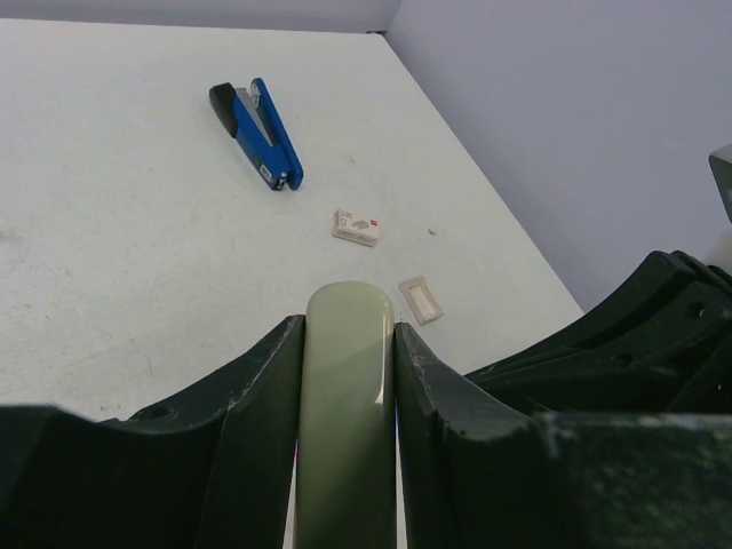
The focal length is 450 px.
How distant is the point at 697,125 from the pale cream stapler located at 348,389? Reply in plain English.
Looks like 61.3 centimetres.
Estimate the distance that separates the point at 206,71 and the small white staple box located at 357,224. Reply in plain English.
roughly 27.1 centimetres
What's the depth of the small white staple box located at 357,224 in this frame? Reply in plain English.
Roughly 52.0 centimetres from the viewpoint.
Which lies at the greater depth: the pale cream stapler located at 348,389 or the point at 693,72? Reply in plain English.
the point at 693,72
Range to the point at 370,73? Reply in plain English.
Maybe 71.1 centimetres.
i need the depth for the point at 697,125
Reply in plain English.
That's 53.4 centimetres.
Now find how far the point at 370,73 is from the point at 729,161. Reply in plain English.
I get 62.4 centimetres.
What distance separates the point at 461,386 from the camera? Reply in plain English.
It's 9.0 centimetres away.
